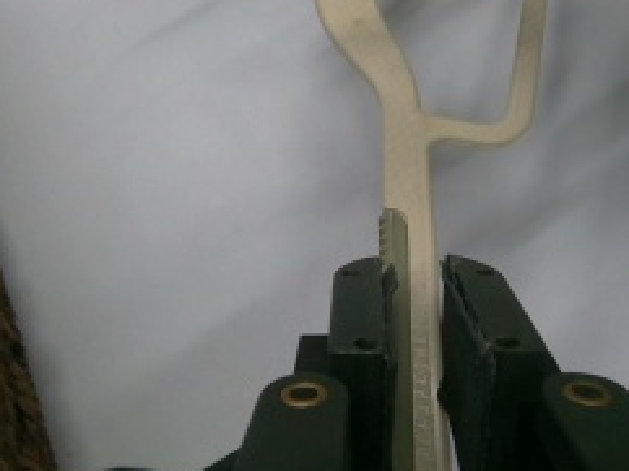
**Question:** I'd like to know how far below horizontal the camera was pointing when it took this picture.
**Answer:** Approximately 57°

